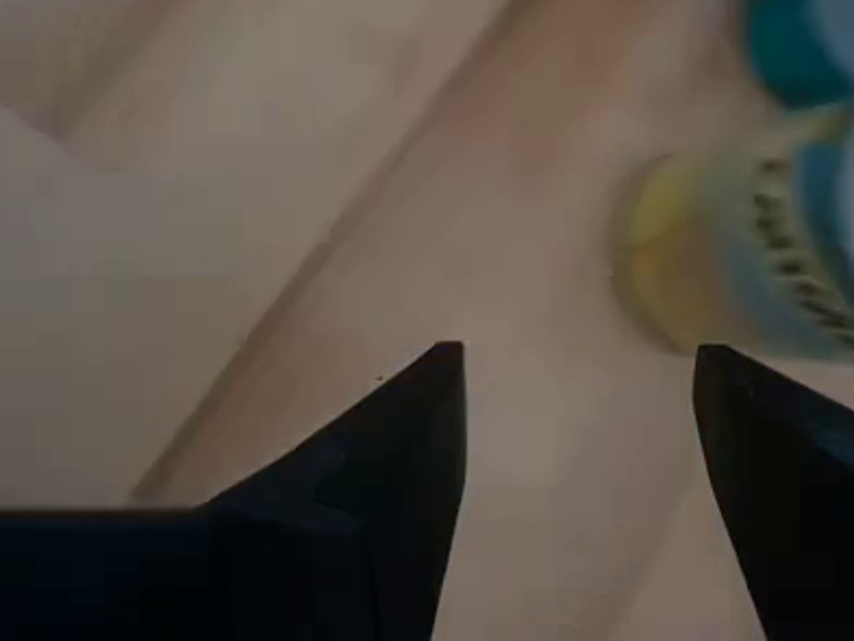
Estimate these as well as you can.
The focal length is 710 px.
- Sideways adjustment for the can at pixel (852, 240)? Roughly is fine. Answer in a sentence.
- The off-center distance of the can at pixel (852, 240) from the gripper centerline is 0.05 m right.
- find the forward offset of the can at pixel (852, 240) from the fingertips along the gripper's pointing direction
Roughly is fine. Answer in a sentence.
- The approach-axis offset between the TCP and the can at pixel (852, 240) is 0.04 m.
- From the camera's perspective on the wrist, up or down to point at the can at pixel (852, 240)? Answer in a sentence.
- As shown by the wrist cam, the gripper reaches the can at pixel (852, 240) in aim by moving up.
